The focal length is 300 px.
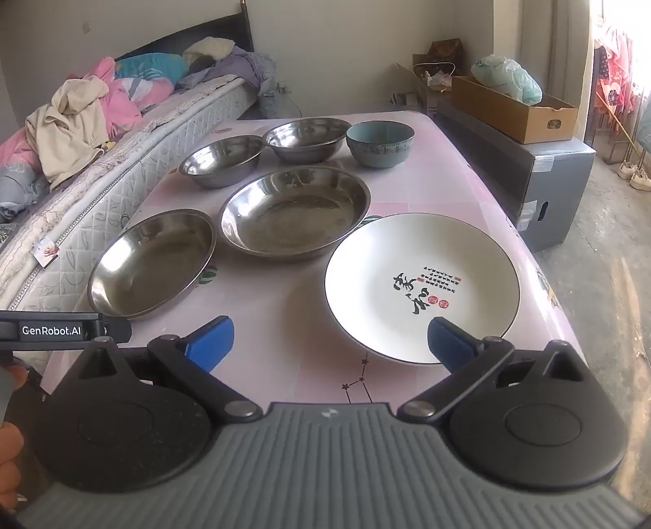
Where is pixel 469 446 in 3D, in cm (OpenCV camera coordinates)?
(2.5, 3.5, 4.2)

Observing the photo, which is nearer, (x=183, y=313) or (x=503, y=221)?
(x=183, y=313)

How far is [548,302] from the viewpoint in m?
0.262

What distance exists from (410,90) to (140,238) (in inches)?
75.84

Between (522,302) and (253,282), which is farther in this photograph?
(253,282)

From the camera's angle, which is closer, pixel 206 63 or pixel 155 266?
pixel 155 266

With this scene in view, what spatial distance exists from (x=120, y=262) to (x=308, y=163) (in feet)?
1.161

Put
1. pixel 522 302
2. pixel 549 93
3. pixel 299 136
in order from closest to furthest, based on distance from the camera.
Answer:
pixel 522 302
pixel 299 136
pixel 549 93

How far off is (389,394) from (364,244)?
157 mm

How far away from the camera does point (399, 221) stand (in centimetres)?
33.5

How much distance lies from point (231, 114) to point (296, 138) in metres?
1.089

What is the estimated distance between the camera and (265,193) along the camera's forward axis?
441 mm

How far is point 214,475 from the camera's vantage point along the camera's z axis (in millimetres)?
36

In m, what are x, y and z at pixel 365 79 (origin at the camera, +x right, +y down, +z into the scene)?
(0.238, -1.119, 1.786)

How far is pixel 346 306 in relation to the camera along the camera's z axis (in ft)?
0.876

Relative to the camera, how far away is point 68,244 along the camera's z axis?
0.533 metres

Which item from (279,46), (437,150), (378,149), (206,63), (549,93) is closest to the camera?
(378,149)

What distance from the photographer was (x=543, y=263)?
898mm

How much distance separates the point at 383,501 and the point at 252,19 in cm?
221.4

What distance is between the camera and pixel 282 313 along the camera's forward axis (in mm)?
296

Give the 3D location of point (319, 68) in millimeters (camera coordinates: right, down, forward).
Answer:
(-69, -1188, 1770)

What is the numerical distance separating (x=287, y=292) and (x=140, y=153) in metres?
0.803

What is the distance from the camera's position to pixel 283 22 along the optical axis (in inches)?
61.32
